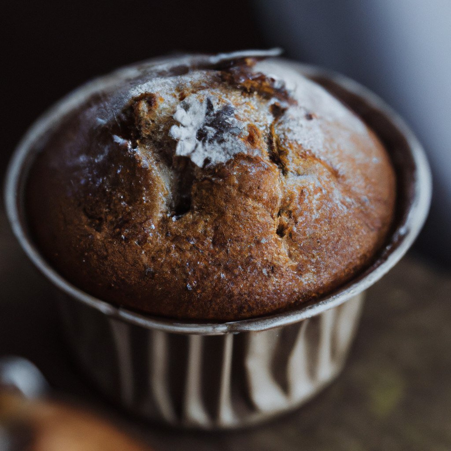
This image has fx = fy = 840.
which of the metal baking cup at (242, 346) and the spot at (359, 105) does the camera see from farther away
My answer is the spot at (359, 105).
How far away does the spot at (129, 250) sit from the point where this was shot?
Somewhere near 14.0 centimetres.
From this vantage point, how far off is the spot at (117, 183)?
Maybe 14.0 centimetres.
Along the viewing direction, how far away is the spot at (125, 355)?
Roughly 15.5 centimetres from the viewpoint.
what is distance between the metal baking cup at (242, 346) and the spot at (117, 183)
They're about 3.6 centimetres apart.
